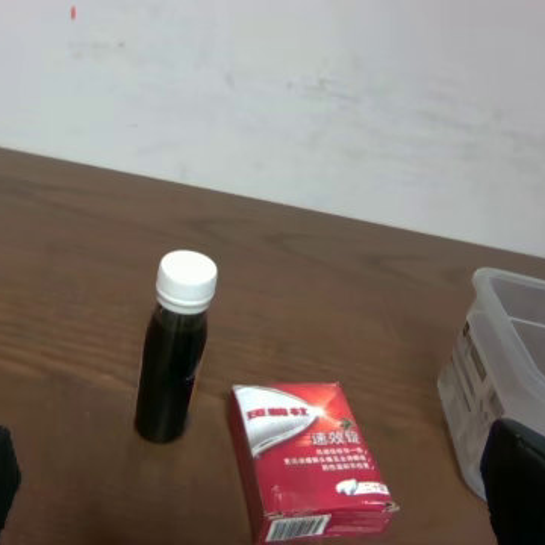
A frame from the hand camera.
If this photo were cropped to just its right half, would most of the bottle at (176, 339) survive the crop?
no
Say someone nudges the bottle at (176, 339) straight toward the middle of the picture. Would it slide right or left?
right
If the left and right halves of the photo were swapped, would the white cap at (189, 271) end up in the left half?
no
